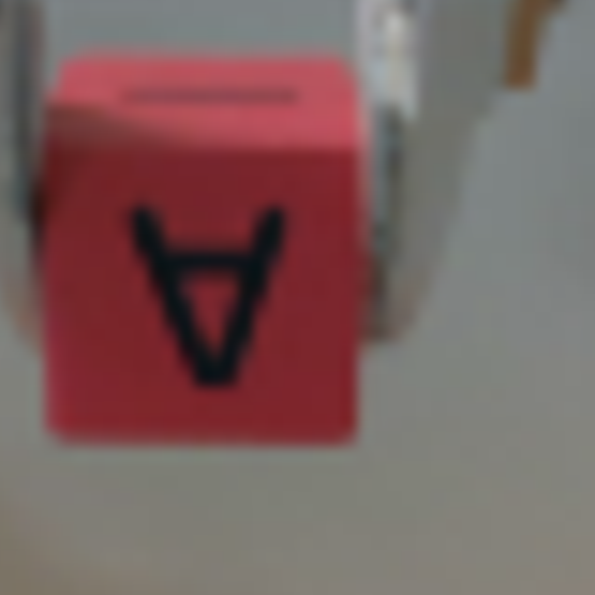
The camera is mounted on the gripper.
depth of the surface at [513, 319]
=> Relative to the camera, the surface at [513, 319] sits at a depth of 32.0 cm.
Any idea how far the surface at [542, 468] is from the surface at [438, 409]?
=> Measured point to point, the surface at [542, 468] and the surface at [438, 409] are 2.6 cm apart.
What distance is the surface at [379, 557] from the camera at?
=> Relative to the camera, the surface at [379, 557] sits at a depth of 38.2 cm.
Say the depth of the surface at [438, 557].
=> The surface at [438, 557] sits 37.5 cm from the camera.
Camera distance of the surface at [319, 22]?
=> The surface at [319, 22] appears at a camera distance of 28.3 cm.
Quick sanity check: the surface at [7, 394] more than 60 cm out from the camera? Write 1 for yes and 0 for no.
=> 0
